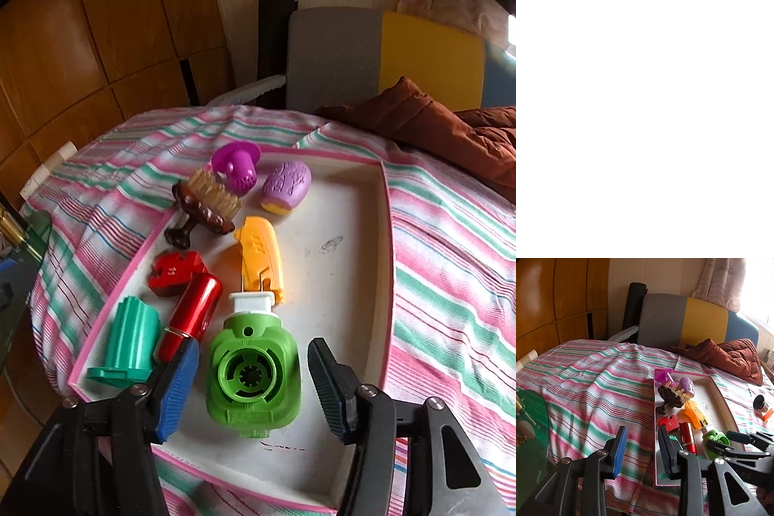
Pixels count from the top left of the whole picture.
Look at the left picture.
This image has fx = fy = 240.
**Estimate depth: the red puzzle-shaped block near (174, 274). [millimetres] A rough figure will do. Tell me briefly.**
Approximately 183 mm.

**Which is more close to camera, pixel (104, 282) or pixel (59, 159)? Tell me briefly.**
That would be pixel (104, 282).

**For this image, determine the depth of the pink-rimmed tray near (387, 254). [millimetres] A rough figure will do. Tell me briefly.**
Roughly 160 mm from the viewpoint.

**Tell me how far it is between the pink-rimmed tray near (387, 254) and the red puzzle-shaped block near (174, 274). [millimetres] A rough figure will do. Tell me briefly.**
About 161 mm, straight-line.

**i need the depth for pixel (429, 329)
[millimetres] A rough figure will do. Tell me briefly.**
I'd say 144 mm.

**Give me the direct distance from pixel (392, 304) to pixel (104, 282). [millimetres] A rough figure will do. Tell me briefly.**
Straight line: 249 mm.

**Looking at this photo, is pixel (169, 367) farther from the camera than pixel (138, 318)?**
No.

